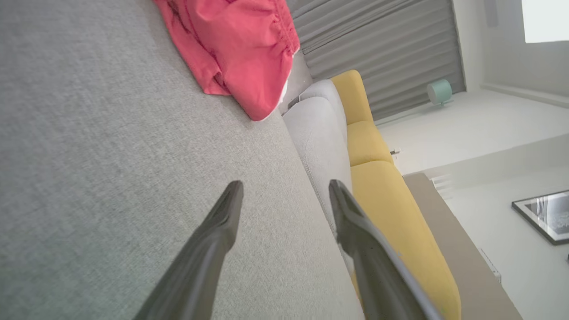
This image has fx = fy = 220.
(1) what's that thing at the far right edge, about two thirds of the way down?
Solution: a picture in a dark frame
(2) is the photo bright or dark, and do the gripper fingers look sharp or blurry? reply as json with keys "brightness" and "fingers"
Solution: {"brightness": "bright", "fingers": "blurry"}
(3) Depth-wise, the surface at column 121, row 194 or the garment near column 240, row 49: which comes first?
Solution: the surface at column 121, row 194
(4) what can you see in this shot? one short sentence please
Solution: a red piece of clothing on a grey fabric surface, yellow and grey cushioned seating, a window covering, a framed picture on a pale wall and two gripper fingers.
